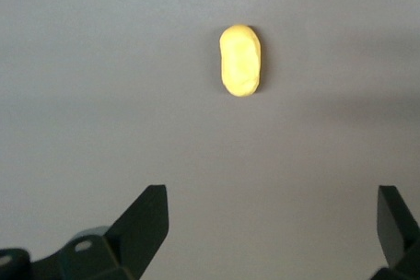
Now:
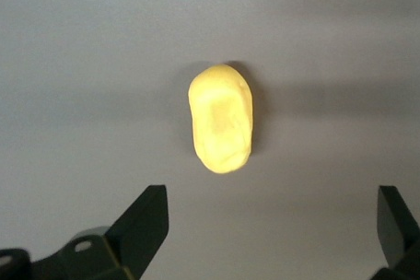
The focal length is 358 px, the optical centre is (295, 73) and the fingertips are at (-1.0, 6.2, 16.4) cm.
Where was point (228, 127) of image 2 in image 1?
[244, 61]
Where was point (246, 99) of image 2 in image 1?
[257, 45]
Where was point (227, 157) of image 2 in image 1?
[243, 82]
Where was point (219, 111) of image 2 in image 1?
[239, 51]
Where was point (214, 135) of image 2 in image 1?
[235, 66]
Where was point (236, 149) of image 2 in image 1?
[249, 77]
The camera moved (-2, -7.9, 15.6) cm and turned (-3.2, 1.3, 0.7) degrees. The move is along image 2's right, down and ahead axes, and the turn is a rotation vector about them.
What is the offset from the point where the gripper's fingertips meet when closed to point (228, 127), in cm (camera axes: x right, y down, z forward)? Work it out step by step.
Match in image 1: (244, 61)
Lens distortion: small
Without the rotation = (244, 61) rotated by (3.2, -1.3, -0.7) degrees = (235, 42)
Parallax in y = 42 - 127 = -85 px
Pixels from centre = 42 - 73 = -31 px
Depth = (focal length * move down - pixels from centre * move ahead) / parallax = (358 * (-7.9) - (-31) * 15.6) / (-85) = (-2828.2 - (-483.6)) / (-85) = -2344.6 / (-85) = 27.6 cm
Right of the camera = (x - centre x) * depth / focal length = (228 - 295) * 27.6 / 358 = -5.2 cm
Down from the camera = (y - centre y) * depth / focal length = (127 - 73) * 27.6 / 358 = 4.2 cm
Offset = (right, down, depth) - fingertips = (-5.2, 4.2, 27.6) - (-1.0, 6.2, 16.4) = (-4.2, -2.0, 11.2) cm
Would the fingertips close on that exact spot? no
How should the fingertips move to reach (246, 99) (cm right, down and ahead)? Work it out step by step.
Match in image 1: (257, 45)
Lens distortion: small
Without the rotation = (257, 45) rotated by (3.2, -1.3, -0.7) degrees = (248, 25)
Parallax in y = 25 - 99 = -74 px
Pixels from centre = 25 - 73 = -48 px
Depth = (focal length * move down - pixels from centre * move ahead) / parallax = (358 * (-7.9) - (-48) * 15.6) / (-74) = (-2828.2 - (-748.8)) / (-74) = -2079.4 / (-74) = 28.1 cm
Right of the camera = (x - centre x) * depth / focal length = (246 - 295) * 28.1 / 358 = -3.8 cm
Down from the camera = (y - centre y) * depth / focal length = (99 - 73) * 28.1 / 358 = 2.0 cm
Offset = (right, down, depth) - fingertips = (-3.8, 2.0, 28.1) - (-1.0, 6.2, 16.4) = (-2.8, -4.2, 11.7) cm
Would the fingertips close on that exact spot? no
